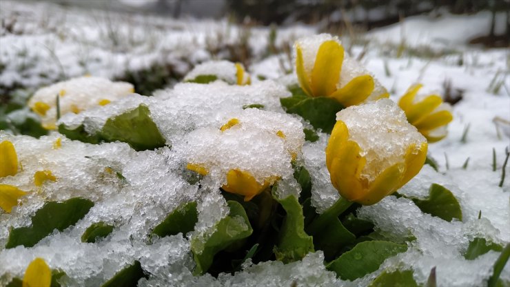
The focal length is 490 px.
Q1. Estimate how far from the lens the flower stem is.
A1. 4.8 in

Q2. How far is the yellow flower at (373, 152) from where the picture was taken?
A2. 4.3 in

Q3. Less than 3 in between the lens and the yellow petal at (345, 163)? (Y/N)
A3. N

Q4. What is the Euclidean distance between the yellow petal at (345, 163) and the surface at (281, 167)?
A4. 0.6 in

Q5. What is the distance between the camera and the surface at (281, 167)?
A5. 4.6 in

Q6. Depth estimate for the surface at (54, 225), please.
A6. 4.8 in

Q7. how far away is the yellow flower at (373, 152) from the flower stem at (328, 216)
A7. 0.8 in

